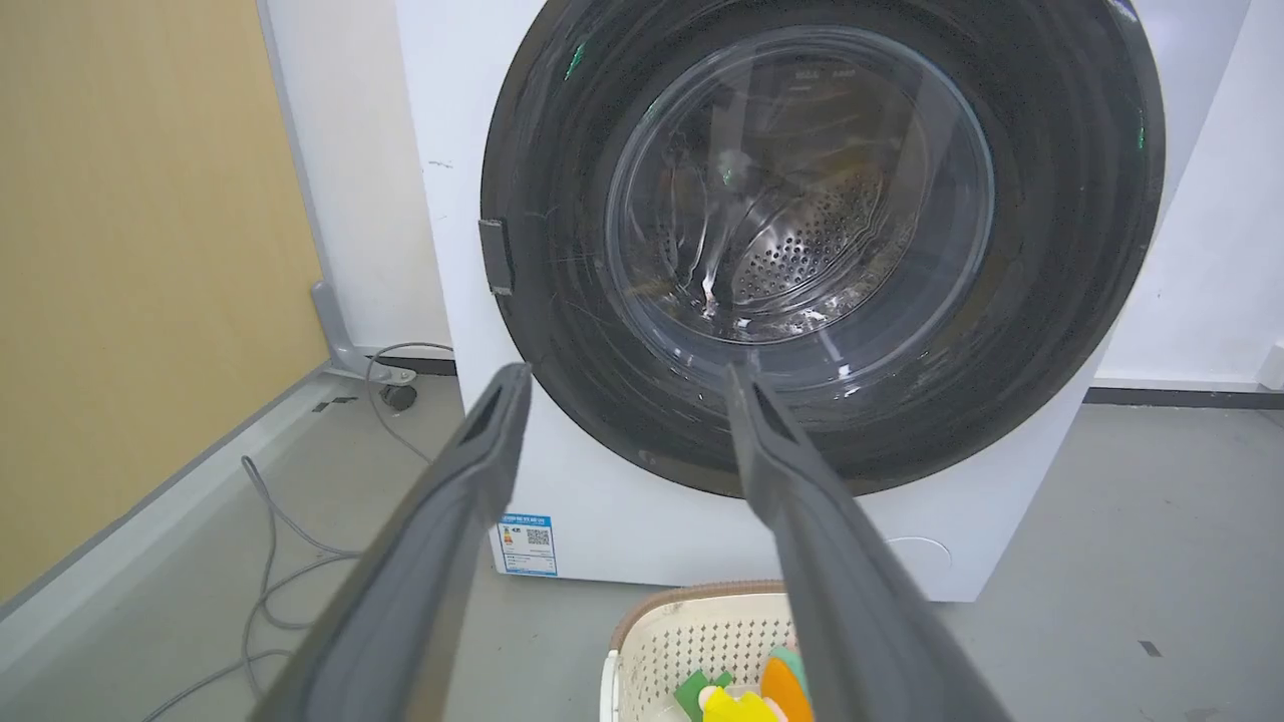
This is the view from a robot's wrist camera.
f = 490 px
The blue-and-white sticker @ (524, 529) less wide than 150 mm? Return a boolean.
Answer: true
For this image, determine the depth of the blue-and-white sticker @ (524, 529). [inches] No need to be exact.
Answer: 23
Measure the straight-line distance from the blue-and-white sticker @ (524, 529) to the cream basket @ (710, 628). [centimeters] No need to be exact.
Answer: 24
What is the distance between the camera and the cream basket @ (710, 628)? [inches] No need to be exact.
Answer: 20
